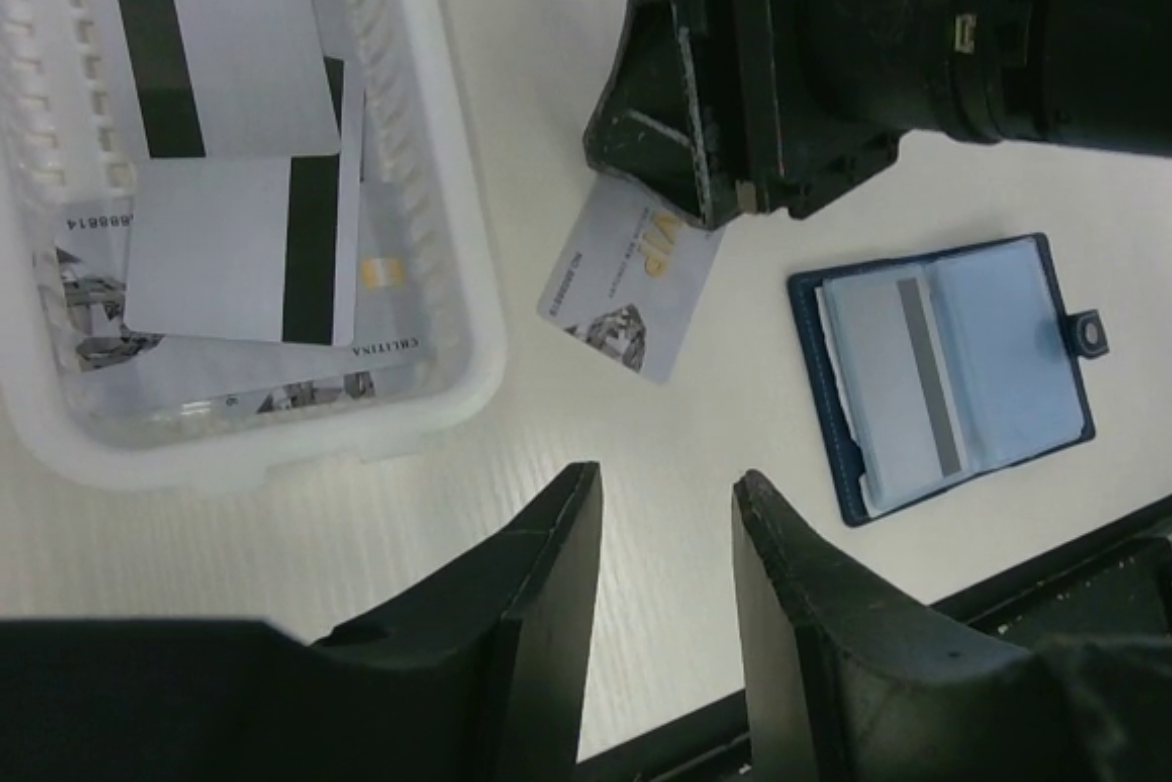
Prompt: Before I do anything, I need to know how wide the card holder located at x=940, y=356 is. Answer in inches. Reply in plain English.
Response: A grasp on the card holder located at x=940, y=356 requires a jaw opening of about 3.9 in.

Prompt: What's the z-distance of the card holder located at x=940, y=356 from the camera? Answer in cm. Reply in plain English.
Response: From where the picture was taken, the card holder located at x=940, y=356 is about 33.9 cm away.

